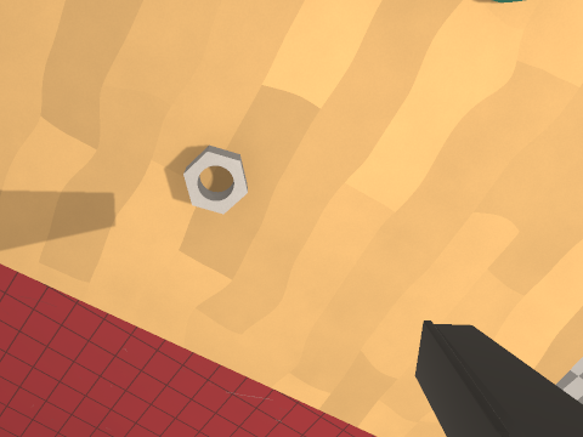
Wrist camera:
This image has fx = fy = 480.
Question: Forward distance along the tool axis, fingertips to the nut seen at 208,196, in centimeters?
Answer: roughly 11.9 centimeters

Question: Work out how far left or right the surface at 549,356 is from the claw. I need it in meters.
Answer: right by 0.171 meters

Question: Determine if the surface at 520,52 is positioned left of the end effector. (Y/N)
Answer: N

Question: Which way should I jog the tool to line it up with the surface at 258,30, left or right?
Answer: right

